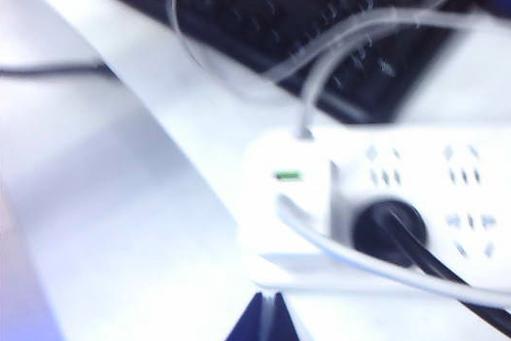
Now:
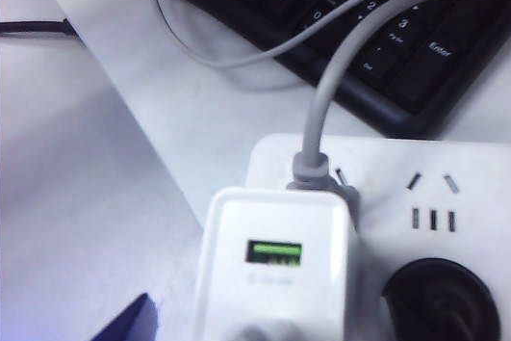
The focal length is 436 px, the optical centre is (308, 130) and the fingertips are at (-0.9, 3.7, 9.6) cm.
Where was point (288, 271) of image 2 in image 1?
[296, 183]
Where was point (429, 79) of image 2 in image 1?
[380, 90]
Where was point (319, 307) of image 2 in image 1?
[315, 197]
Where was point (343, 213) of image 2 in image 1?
[324, 155]
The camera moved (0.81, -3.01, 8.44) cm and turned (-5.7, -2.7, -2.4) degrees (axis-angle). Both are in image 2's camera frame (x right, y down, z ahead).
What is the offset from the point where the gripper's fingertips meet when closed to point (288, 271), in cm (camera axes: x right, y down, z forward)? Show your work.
Same point in image 1: (296, 183)
Lens distortion: small
With the camera's turn undone = (296, 183) rotated by (5.7, 2.7, 2.4) degrees = (315, 139)
Parallax in y = 139 − 271 = -132 px
Pixels from centre = 139 − 130 = 9 px
Depth = (focal length × move down − pixels from centre × move ahead) / parallax = (436 × (-3.01) − 9 × 8.44) / (-132) = (-1312.36 − 75.96) / (-132) = -1388.32 / (-132) = 10.5 cm
Right of the camera = (x − centre x) × depth / focal length = (288 − 308) × 10.5 / 436 = -0.5 cm
Down from the camera = (y − centre y) × depth / focal length = (271 − 130) × 10.5 / 436 = 3.4 cm
Offset = (right, down, depth) − fingertips = (-0.5, 3.4, 10.5) − (-0.9, 3.7, 9.6) = (0.4, -0.3, 0.9) cm
Would closing now pinch that exact spot? maybe
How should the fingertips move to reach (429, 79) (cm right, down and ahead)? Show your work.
Same point in image 1: (380, 90)
Lens distortion: small
With the camera's turn undone = (380, 90) rotated by (5.7, 2.7, 2.4) degrees = (405, 49)
Parallax in y = 49 − 79 = -30 px
Pixels from centre = 49 − 130 = -81 px
Depth = (focal length × move down − pixels from centre × move ahead) / parallax = (436 × (-3.01) − (-81) × 8.44) / (-30) = (-1312.36 − (-683.64)) / (-30) = -628.72 / (-30) = 21.0 cm
Right of the camera = (x − centre x) × depth / focal length = (429 − 308) × 21.0 / 436 = 5.8 cm
Down from the camera = (y − centre y) × depth / focal length = (79 − 130) × 21.0 / 436 = -2.5 cm
Offset = (right, down, depth) − fingertips = (5.8, -2.5, 21.0) − (-0.9, 3.7, 9.6) = (6.7, -6.2, 11.4) cm
Would closing now pinch that exact spot? no
